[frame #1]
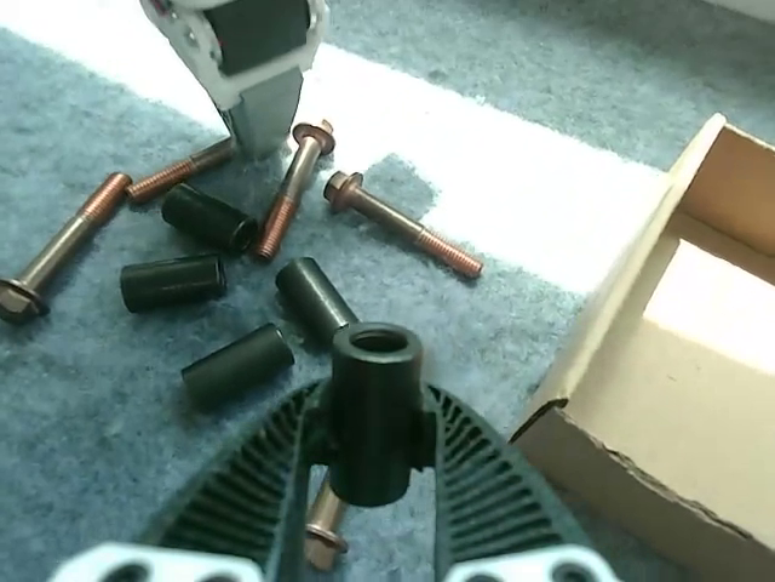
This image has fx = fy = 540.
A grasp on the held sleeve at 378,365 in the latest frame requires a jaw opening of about 20 mm.
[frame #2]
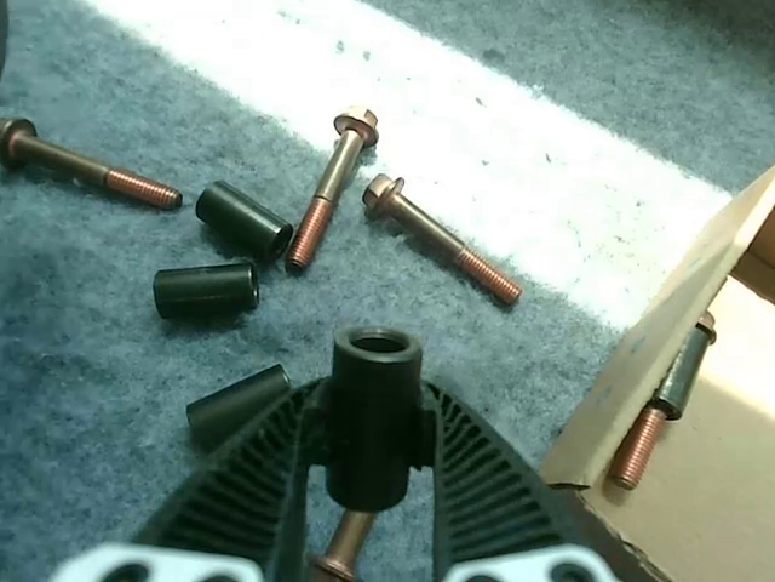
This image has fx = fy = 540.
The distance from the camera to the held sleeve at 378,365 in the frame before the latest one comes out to 107 mm.
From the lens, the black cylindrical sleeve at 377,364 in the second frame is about 112 mm away.
